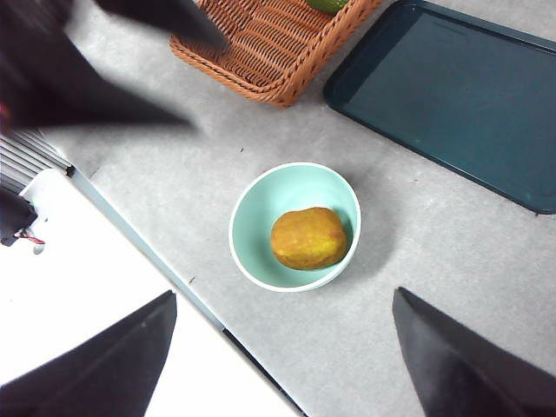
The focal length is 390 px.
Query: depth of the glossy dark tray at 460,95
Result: Roughly 39.2 cm from the viewpoint.
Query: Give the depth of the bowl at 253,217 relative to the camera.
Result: The camera is 37.7 cm from the bowl at 253,217.
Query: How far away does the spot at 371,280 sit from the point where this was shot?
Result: Maybe 35.6 cm.
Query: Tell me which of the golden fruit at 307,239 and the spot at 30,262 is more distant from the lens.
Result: Farther: the spot at 30,262
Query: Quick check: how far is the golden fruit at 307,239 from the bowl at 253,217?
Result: They're about 6.5 cm apart.
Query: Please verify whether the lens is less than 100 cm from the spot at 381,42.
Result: yep
